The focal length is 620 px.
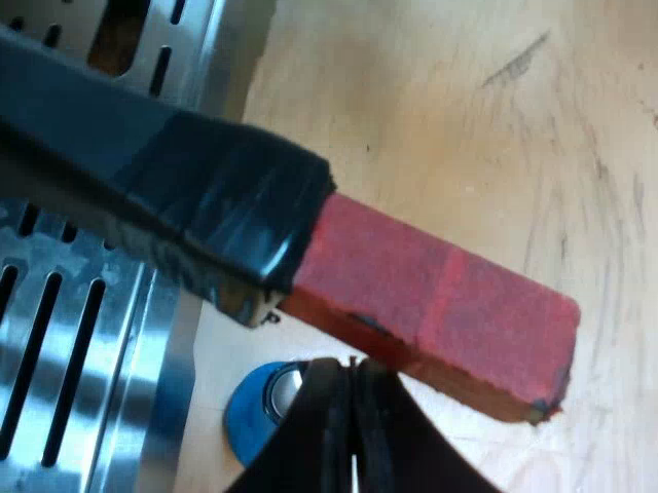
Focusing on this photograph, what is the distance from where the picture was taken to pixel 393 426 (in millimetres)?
88

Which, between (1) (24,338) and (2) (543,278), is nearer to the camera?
(1) (24,338)

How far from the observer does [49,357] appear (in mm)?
218

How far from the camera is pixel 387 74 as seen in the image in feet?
1.183

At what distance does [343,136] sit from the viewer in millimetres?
339

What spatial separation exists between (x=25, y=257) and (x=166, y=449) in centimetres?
8.9

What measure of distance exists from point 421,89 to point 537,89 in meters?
0.073

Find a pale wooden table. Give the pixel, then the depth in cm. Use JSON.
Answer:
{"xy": [463, 134], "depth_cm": 35.4}

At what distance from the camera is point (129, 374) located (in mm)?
222

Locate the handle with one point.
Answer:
(206, 195)

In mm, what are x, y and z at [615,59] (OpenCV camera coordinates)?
(175, -128, 396)

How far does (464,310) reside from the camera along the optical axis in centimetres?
9.9

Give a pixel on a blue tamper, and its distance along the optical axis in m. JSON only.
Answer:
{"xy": [257, 412], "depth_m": 0.249}

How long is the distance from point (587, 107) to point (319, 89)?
0.163 metres

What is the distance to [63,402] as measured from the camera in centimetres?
21.5

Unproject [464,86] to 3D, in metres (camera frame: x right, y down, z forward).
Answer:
(0.075, -0.103, 0.367)

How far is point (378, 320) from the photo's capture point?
0.319 ft

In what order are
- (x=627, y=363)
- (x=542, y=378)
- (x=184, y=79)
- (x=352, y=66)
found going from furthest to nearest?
(x=352, y=66)
(x=627, y=363)
(x=184, y=79)
(x=542, y=378)

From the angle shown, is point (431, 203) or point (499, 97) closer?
point (431, 203)

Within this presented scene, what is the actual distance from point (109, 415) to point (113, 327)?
0.031 meters
